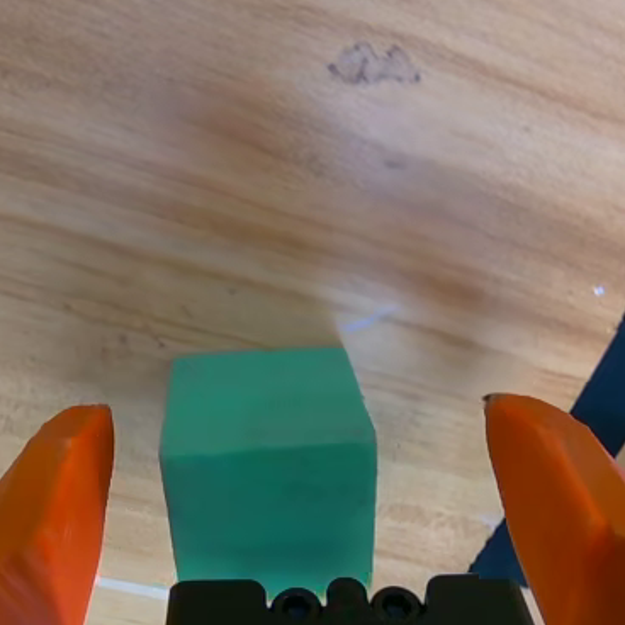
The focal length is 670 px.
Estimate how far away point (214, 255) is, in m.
0.145
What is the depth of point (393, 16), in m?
0.124
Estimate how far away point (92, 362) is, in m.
0.156
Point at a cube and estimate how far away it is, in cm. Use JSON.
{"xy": [269, 467], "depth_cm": 12.2}
